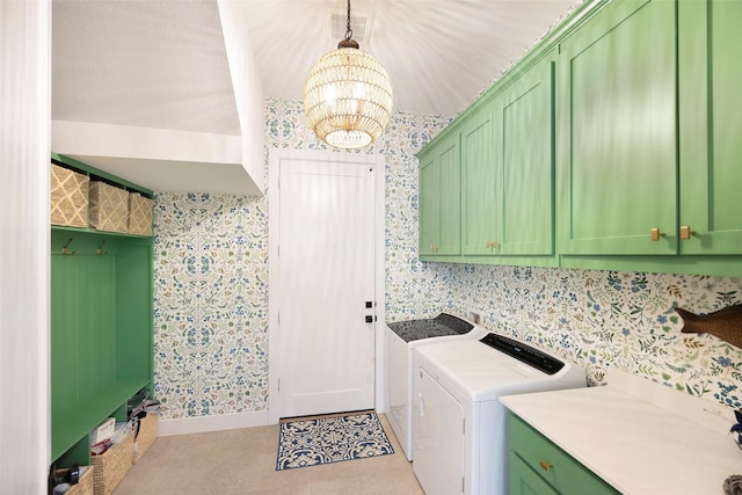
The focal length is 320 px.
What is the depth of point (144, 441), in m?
2.301
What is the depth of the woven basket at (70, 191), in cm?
162.0
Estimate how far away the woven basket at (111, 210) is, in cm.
192.3
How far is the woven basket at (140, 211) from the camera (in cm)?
226.0
